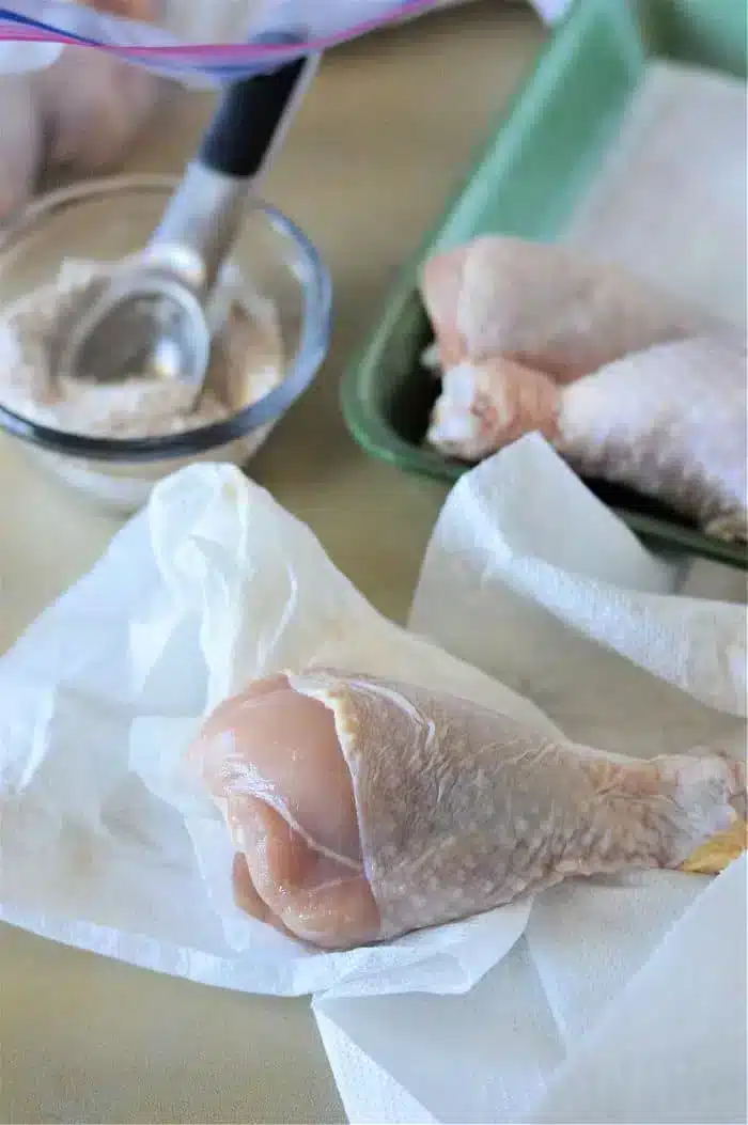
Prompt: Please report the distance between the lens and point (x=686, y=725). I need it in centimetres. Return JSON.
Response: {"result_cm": 46.0}

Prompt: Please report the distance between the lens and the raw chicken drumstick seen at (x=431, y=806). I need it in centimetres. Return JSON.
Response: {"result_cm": 39.8}

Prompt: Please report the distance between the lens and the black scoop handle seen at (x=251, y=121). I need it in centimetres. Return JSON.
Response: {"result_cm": 48.4}

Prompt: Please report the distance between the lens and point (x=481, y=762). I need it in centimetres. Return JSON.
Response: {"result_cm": 40.6}

